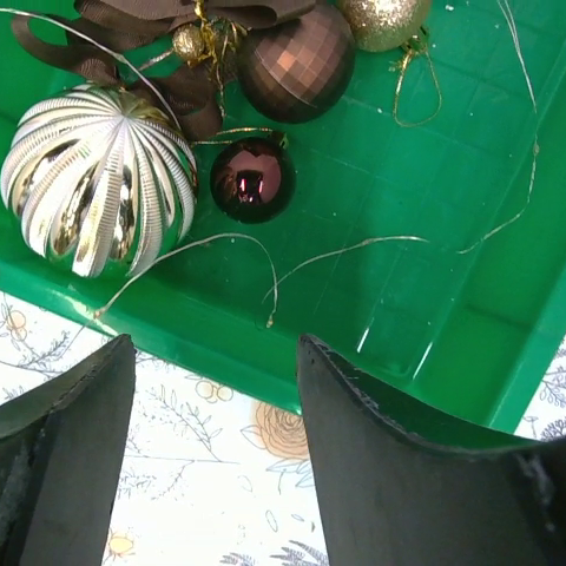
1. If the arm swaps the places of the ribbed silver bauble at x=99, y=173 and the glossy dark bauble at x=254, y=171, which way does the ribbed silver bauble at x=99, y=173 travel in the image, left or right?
right
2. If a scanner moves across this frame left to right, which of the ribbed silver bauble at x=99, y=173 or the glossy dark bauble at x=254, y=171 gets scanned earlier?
the ribbed silver bauble
